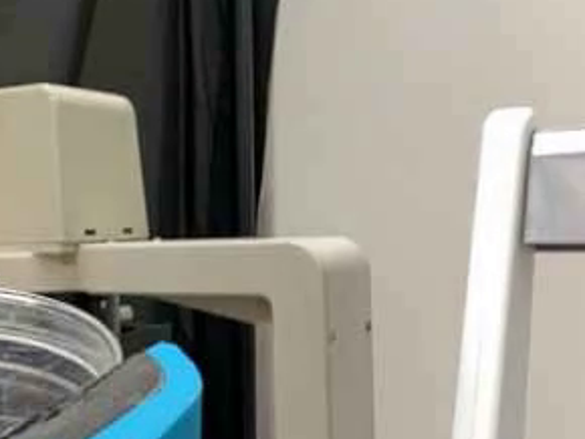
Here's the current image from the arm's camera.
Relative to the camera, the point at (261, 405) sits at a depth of 45 inches.
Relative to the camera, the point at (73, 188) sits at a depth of 15 inches.
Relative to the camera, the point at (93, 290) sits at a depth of 14 inches.
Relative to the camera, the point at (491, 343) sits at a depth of 15 inches.
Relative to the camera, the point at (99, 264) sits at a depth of 14 inches.
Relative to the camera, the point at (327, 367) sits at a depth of 13 inches.
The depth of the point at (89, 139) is 15 inches.
